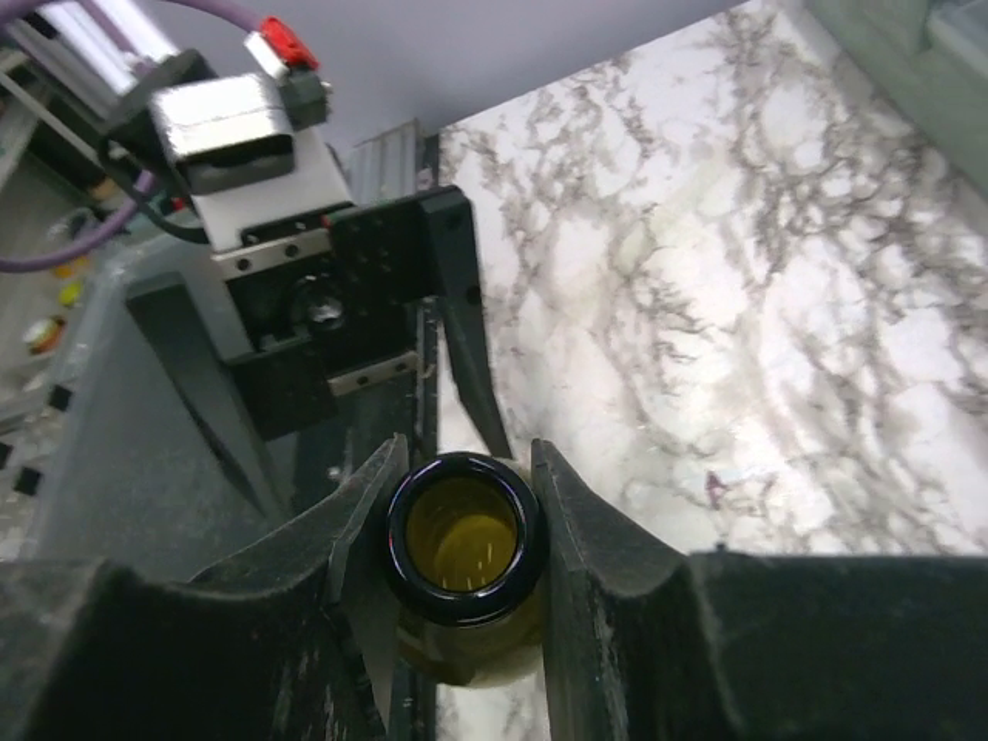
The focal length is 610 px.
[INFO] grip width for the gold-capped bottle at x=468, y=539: 28mm.
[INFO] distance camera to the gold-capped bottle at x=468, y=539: 124mm.
